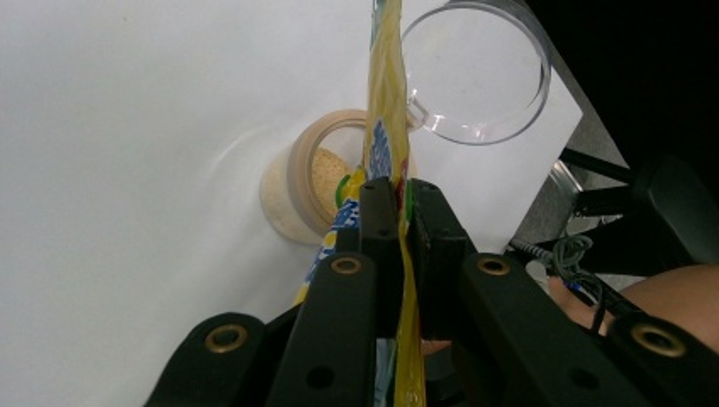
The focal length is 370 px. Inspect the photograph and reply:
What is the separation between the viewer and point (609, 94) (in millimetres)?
1231

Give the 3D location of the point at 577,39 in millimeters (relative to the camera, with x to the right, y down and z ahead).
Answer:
(691, -520, 1158)

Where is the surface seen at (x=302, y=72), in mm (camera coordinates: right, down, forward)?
(-47, -109, 304)

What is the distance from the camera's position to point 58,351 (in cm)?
22.0

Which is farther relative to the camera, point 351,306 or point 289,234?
point 289,234

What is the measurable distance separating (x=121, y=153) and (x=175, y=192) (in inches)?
1.63

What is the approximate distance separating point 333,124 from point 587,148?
162.5cm

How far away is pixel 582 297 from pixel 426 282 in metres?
0.266

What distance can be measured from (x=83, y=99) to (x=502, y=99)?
0.258 meters

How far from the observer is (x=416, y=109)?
220 millimetres

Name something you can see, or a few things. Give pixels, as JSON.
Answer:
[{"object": "small beige tub", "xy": [314, 173]}]

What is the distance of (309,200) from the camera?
7.88 inches

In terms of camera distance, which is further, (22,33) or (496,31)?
(22,33)

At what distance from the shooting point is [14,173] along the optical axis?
21.7 cm

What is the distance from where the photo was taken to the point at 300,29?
0.307 m

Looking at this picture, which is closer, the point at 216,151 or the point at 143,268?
the point at 143,268

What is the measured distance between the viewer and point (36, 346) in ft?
0.707

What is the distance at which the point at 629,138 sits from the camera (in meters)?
1.300
